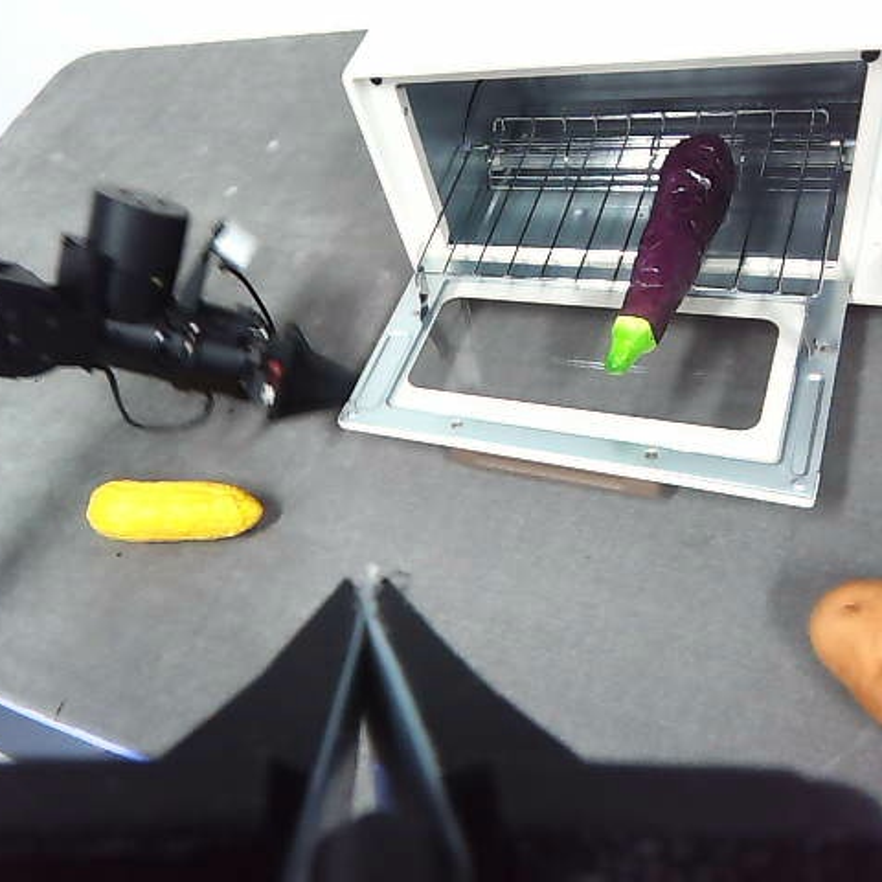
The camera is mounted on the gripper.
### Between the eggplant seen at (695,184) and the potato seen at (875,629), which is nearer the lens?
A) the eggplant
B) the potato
B

